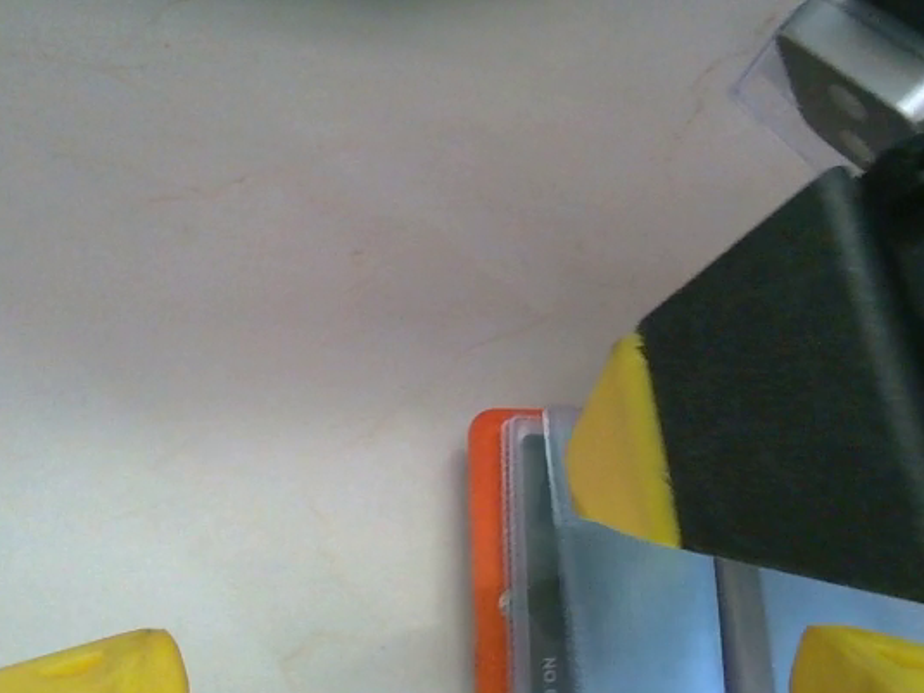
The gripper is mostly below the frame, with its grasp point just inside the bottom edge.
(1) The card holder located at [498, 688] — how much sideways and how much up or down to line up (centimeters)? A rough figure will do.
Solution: 0 cm right; 6 cm down.
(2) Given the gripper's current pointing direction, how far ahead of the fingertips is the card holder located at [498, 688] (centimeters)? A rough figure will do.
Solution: Around 5 cm.
